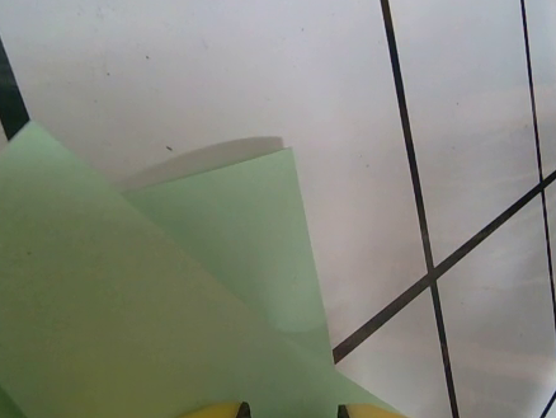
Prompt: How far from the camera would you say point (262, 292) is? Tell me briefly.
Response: Estimated at 0.102 meters.

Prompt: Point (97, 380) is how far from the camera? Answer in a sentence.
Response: Its depth is about 0.078 meters.

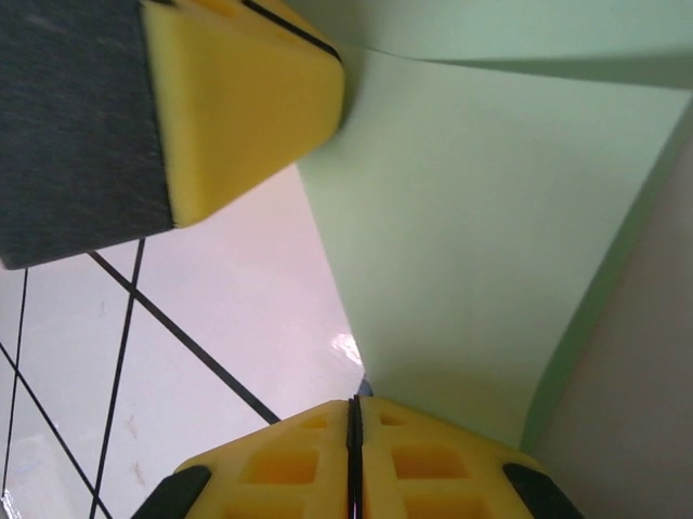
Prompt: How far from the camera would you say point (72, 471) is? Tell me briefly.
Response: Estimated at 0.196 meters.

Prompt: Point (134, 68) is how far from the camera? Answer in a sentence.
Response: Its depth is about 0.058 meters.

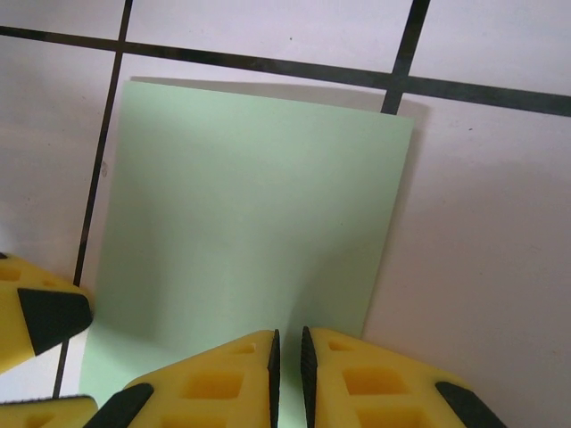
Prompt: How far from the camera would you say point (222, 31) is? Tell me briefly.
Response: Estimated at 0.105 meters.

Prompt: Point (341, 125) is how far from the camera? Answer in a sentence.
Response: Its depth is about 0.090 meters.

